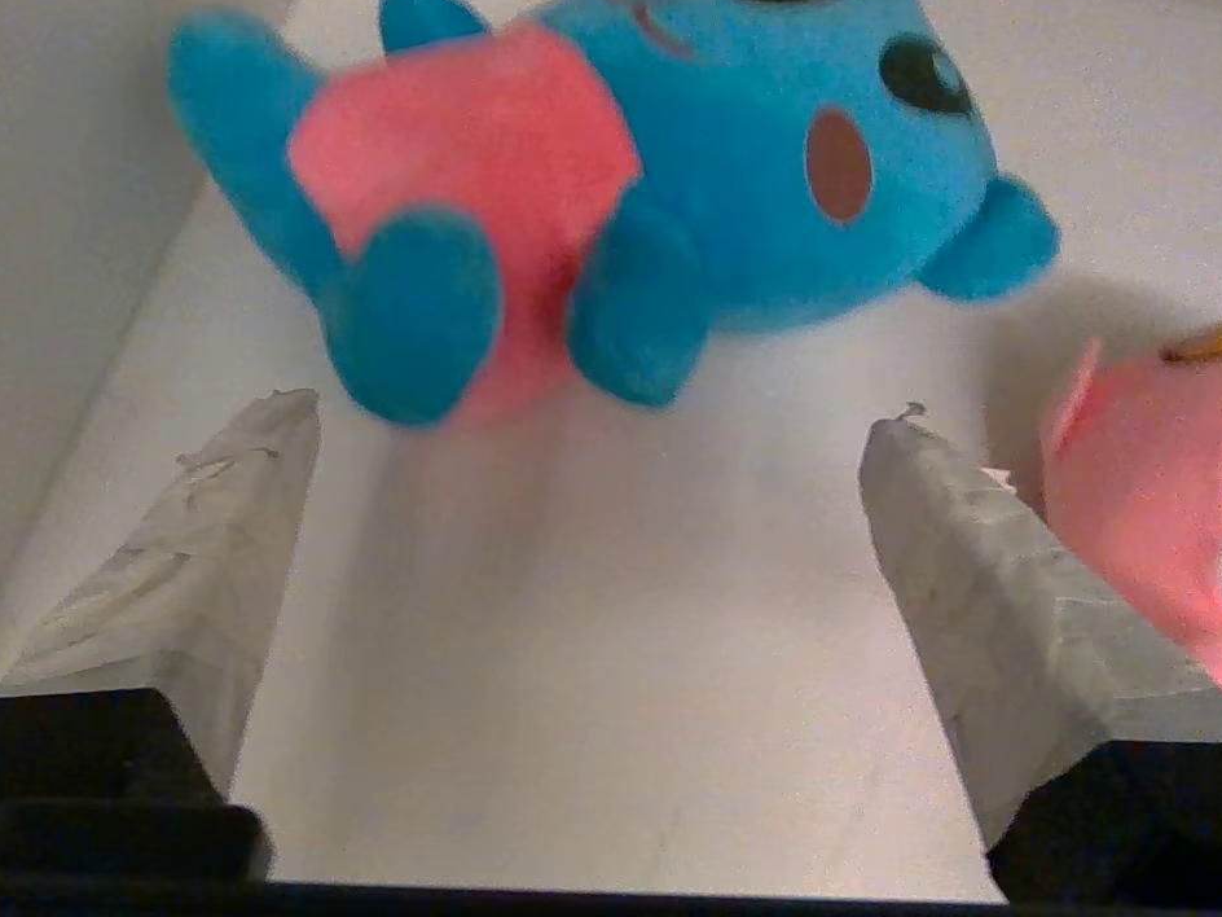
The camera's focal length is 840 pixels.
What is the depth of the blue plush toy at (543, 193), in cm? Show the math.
Physical span ≈ 15.9 cm
Endpoints: (242, 217), (993, 159)
Span in the image = sqrt((993 - 242)^2 + (217 - 159)^2) = 753 px
Depth = focal length * physical span / span in the image = 840 * 15.9 / 753 = 17.7 cm
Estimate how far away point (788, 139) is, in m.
0.17
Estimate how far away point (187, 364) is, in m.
0.22
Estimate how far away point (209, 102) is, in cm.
16.1
